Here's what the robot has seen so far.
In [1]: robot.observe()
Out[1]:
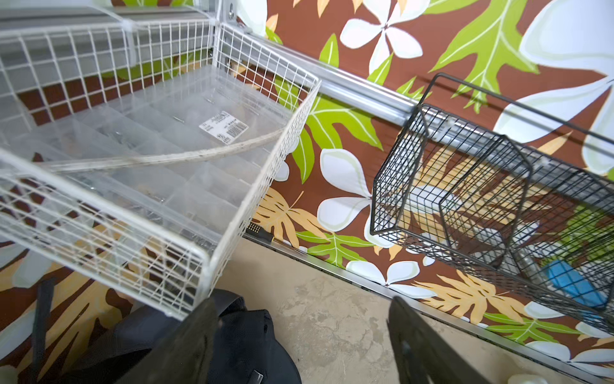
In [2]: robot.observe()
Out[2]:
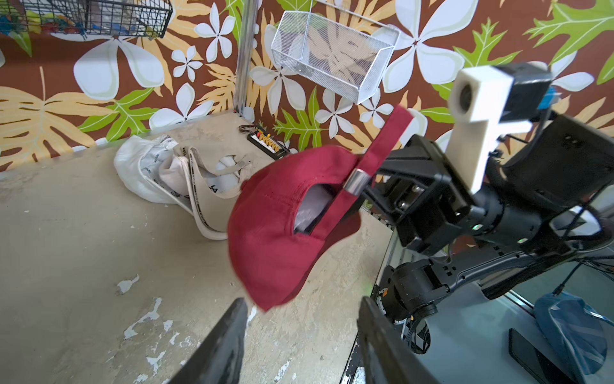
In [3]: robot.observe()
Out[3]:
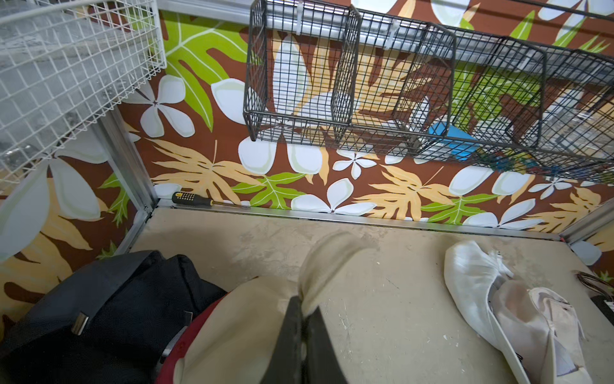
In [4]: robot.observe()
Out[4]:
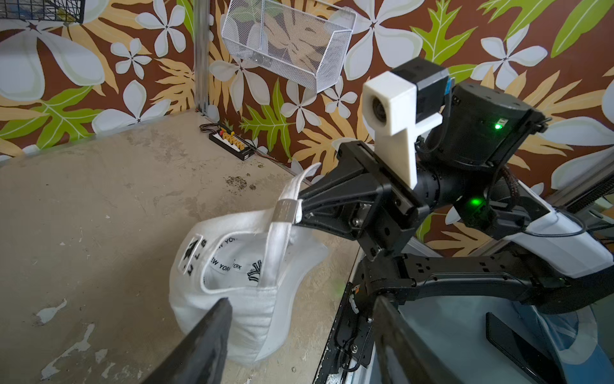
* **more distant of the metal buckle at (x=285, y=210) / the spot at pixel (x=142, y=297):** the spot at pixel (x=142, y=297)
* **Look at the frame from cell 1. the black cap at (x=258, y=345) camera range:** 314 millimeters
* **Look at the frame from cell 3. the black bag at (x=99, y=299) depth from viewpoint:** 282 millimeters
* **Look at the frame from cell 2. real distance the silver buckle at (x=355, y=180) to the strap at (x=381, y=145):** 35 millimeters
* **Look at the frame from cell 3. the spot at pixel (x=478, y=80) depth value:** 359 millimeters
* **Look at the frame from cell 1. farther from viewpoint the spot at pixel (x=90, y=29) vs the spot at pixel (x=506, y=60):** the spot at pixel (x=506, y=60)
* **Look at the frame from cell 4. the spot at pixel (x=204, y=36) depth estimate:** 686 millimeters
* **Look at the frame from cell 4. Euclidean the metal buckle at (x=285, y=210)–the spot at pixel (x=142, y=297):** 350 millimeters
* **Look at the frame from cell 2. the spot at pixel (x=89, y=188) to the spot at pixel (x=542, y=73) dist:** 681 millimeters
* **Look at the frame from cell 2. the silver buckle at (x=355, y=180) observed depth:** 181 millimeters
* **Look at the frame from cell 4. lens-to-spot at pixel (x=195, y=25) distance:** 665 millimeters
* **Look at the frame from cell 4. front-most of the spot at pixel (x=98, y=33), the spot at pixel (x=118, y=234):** the spot at pixel (x=118, y=234)
